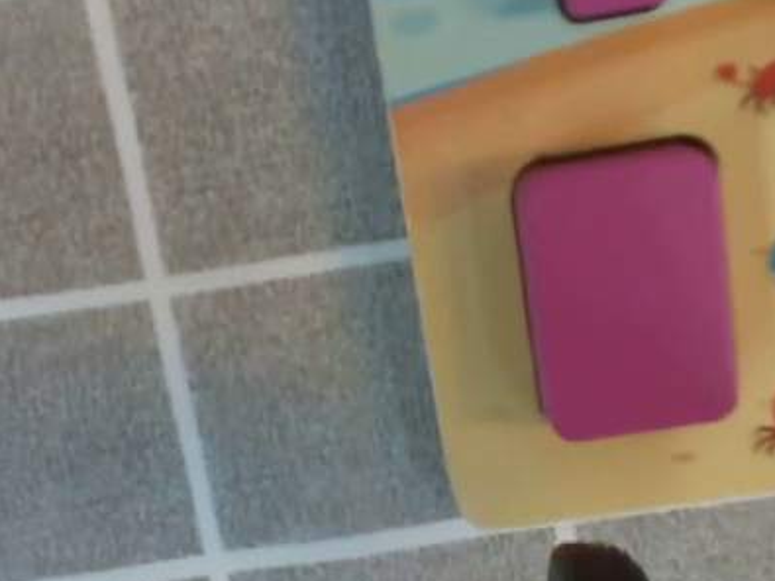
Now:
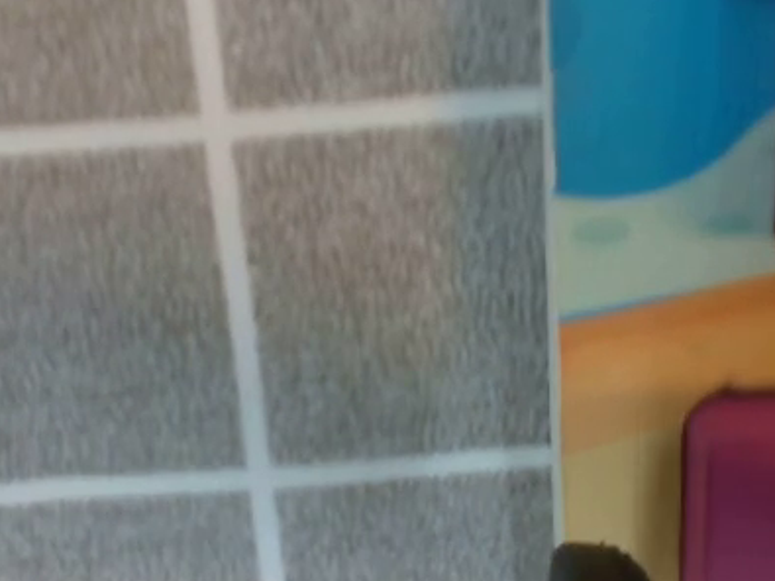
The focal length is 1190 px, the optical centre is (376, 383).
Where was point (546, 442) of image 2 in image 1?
[403, 234]
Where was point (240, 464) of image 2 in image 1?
[140, 279]
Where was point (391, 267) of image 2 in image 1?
[250, 83]
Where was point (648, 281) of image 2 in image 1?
[461, 63]
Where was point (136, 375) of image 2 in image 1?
[43, 203]
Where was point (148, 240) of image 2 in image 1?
[42, 77]
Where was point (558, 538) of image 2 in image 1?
[420, 319]
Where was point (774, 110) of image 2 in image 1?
out of view
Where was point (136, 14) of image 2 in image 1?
out of view
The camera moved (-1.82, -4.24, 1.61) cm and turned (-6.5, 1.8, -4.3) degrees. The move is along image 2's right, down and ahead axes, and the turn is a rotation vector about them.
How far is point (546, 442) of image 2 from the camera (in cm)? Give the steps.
In image 1: (403, 234)
Lens distortion: small
Without the rotation = (403, 234) rotated by (6.5, -1.8, 4.3) degrees = (382, 96)
Disparity in y = 96 - 442 = -346 px
Pixels from centre = 96 - 383 = -287 px
Depth = (focal length × move down - pixels from centre × move ahead) / disparity = (1190 × (-4.24) - (-287) × 1.61) / (-346) = (-5045.6 - (-462.07)) / (-346) = -4583.53 / (-346) = 13.2 cm
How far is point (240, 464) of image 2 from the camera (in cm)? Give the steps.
In image 1: (140, 279)
Lens distortion: small
Without the rotation = (140, 279) rotated by (6.5, -1.8, 4.3) degrees = (110, 121)
Disparity in y = 121 - 464 = -343 px
Pixels from centre = 121 - 383 = -262 px
Depth = (focal length × move down - pixels from centre × move ahead) / disparity = (1190 × (-4.24) - (-262) × 1.61) / (-343) = (-5045.6 - (-421.82)) / (-343) = -4623.78 / (-343) = 13.5 cm
